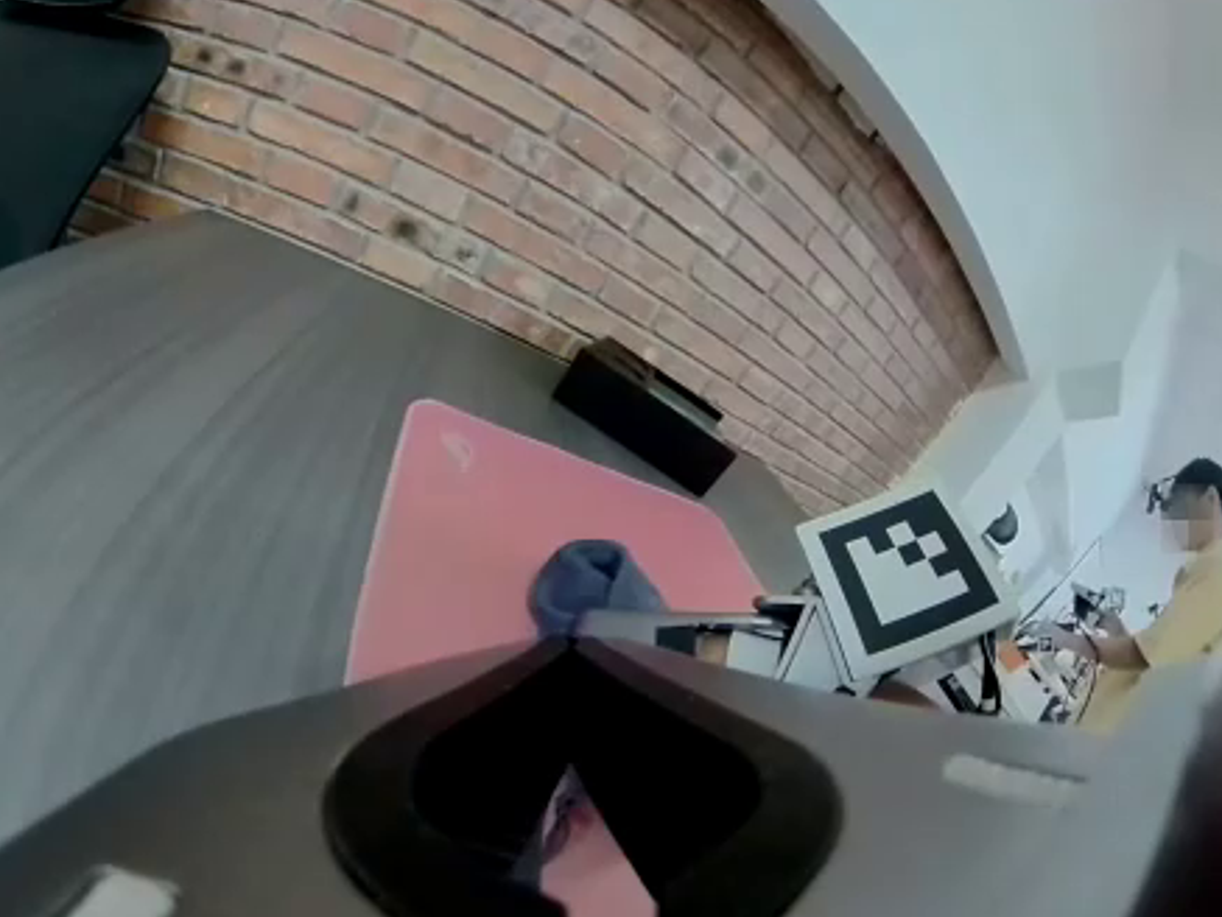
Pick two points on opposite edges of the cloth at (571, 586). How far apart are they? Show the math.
Actual size ~ 6.6 cm
Opposite edges: (528, 600), (635, 567)
Size in pixels = sqrt((635 - 528)**2 + (600 - 567)**2) = 112 px
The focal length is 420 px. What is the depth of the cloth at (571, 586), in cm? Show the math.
Depth = focal length * actual size / size in pixels = 420 * 6.6 / 112 = 24.8 cm
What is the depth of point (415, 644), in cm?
19.4
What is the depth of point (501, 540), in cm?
29.2
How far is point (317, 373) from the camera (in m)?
0.33
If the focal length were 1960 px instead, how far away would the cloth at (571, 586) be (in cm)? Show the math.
Depth = focal length * actual size / size in pixels = 1960 * 6.6 / 112 = 115.5 cm
